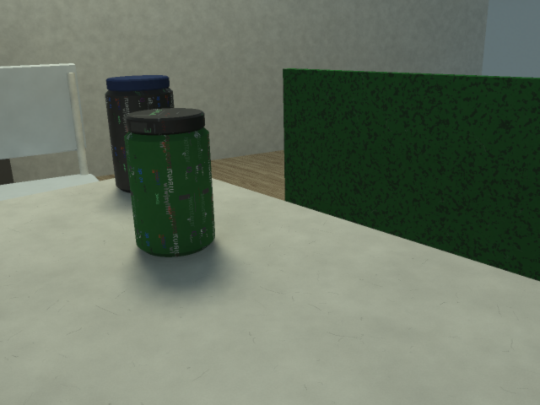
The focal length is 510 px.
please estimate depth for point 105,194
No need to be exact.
approx. 70 cm

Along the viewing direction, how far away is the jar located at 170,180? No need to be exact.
approx. 46 cm

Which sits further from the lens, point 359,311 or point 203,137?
point 203,137

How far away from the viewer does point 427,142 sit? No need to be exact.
approx. 77 cm

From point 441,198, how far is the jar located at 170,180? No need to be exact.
approx. 46 cm

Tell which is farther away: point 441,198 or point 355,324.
point 441,198

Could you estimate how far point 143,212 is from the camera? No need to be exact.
approx. 48 cm

